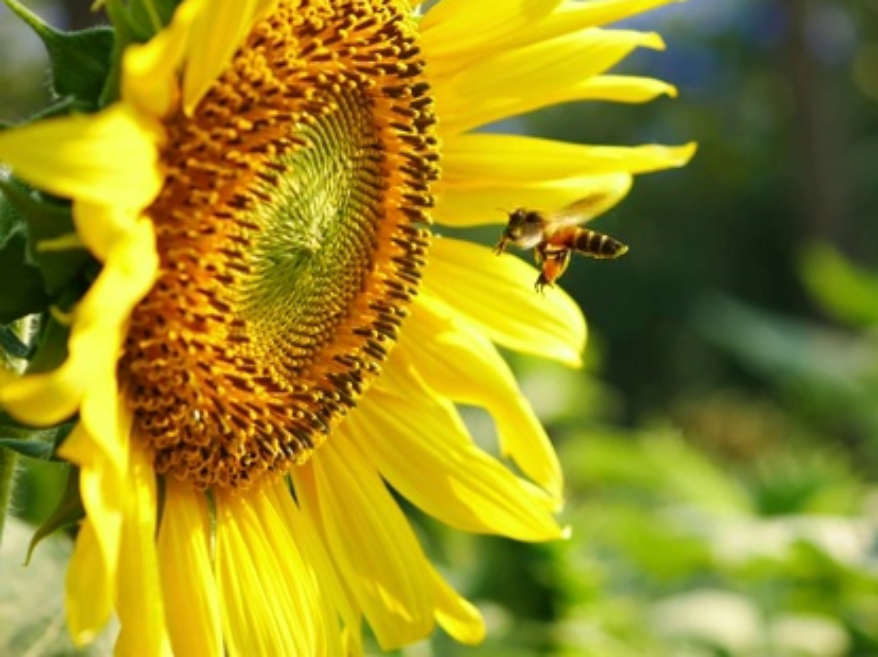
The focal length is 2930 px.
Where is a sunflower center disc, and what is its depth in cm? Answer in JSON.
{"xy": [285, 236], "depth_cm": 35.1}
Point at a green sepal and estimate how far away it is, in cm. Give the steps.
Location: (62, 511)
Edges: (26, 562), (79, 471)
Apparent span = √((79 - 26)² + (562 - 471)²) = 105 px
True span ≈ 1.2 cm
Distance = focal length · true span / apparent span = 2930 · 1.2 / 105 = 33.5 cm
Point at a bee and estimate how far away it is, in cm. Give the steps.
Location: (558, 238)
Edges: (495, 244), (624, 244)
Apparent span = 624 - 495 = 129 px
True span ≈ 1.7 cm
Distance = focal length · true span / apparent span = 2930 · 1.7 / 129 = 38.6 cm
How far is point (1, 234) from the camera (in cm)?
32.1
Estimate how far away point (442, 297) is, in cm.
37.5
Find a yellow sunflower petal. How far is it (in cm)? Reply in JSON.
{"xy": [556, 20], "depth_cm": 36.2}
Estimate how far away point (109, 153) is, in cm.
30.6
